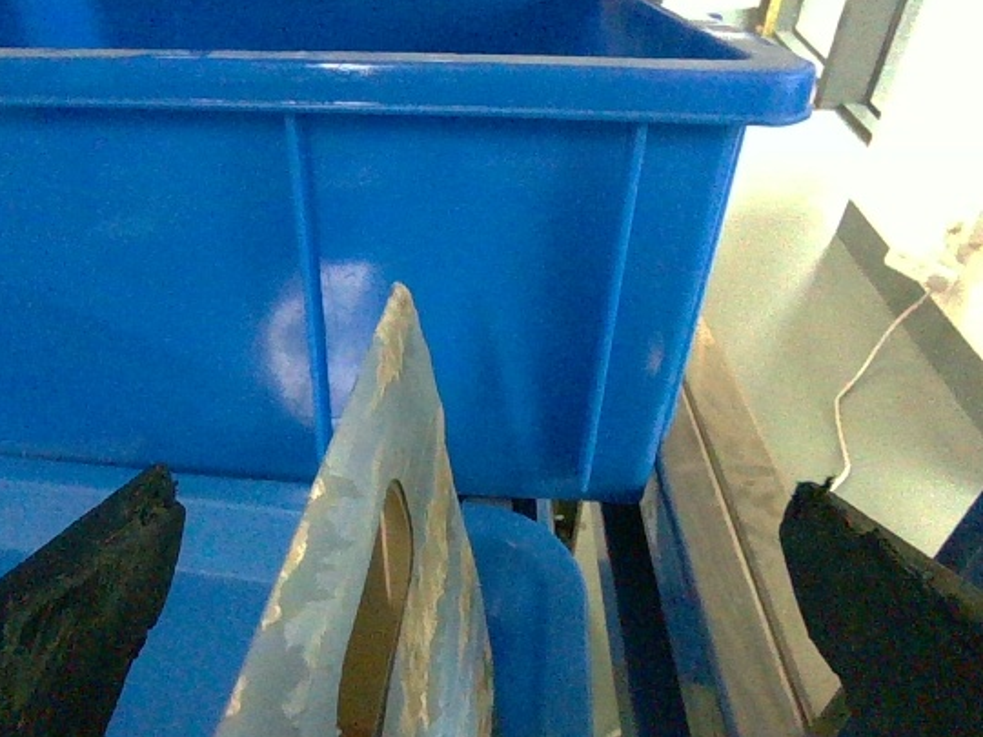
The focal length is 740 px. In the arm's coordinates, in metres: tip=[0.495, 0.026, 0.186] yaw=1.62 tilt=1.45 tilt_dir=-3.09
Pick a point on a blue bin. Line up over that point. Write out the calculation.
Blue bin: at (62, 301)
Where the gripper would land: (478, 725)
Gap right in the image ≈ -0.134 m
Gap up in the image ≈ 0.135 m
Image right, in the arm's axes = (cos(yaw), sin(yaw)) = (cos(1.62), sin(1.62)) = (-0.049, 0.999)
Image up, in the arm's axes = (-sin(yaw), cos(yaw)) = (-0.999, -0.049)
Move = gap right · image right + gap up · image up = -0.134 · (-0.049, 0.999) + 0.135 · (-0.999, -0.049) = (-0.128, -0.140) m
New position = tip + move = (0.495, 0.026) + (-0.128, -0.140) = (0.367, -0.114) m
Distance to move = √((-0.128)² + (-0.140)²) = 0.190 m
Lined up to begin with (within 0.02 m)? 0.190 ≥ 0.02, so no
